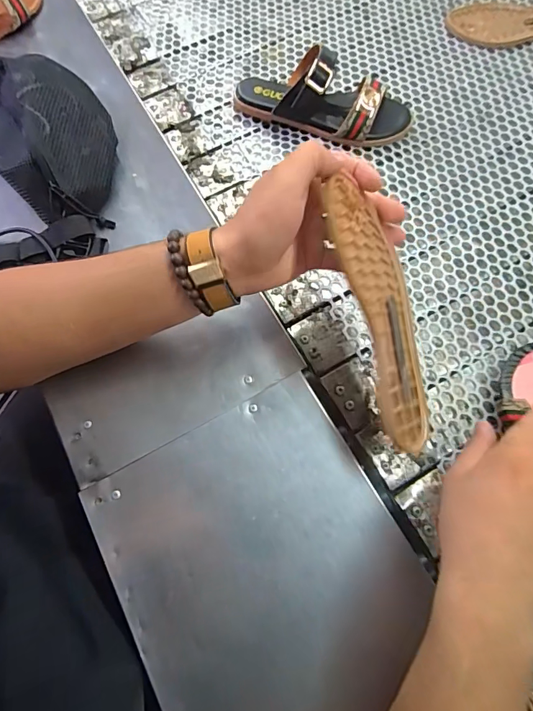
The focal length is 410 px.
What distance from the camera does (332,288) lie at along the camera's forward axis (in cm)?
47.2

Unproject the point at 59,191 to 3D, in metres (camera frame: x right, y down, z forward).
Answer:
(-0.222, -0.176, 0.431)

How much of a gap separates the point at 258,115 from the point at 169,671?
611 millimetres

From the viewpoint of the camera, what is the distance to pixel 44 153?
431mm

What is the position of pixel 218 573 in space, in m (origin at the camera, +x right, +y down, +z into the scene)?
(-0.042, 0.188, 0.361)

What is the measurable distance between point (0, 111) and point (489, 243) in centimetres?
59.8

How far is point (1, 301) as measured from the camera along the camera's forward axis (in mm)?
348

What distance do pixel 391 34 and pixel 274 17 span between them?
17.6 centimetres

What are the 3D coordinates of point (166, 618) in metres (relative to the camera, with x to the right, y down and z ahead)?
(-0.083, 0.218, 0.345)

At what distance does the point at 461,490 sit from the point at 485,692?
0.115 meters

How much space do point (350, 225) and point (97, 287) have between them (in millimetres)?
215

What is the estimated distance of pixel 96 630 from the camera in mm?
350

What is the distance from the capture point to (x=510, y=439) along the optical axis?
29.9 centimetres

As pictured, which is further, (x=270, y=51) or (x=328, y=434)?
(x=270, y=51)

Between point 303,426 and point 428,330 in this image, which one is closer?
point 303,426

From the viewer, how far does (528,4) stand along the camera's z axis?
0.612 metres

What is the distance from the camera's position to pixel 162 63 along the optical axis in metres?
0.591

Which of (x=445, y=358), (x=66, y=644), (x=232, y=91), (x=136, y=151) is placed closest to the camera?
(x=66, y=644)

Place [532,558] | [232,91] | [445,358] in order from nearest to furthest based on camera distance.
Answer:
1. [532,558]
2. [445,358]
3. [232,91]

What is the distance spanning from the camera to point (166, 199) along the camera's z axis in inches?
18.51

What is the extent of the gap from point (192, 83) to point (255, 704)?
0.705 meters

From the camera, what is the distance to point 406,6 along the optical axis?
24.63 inches
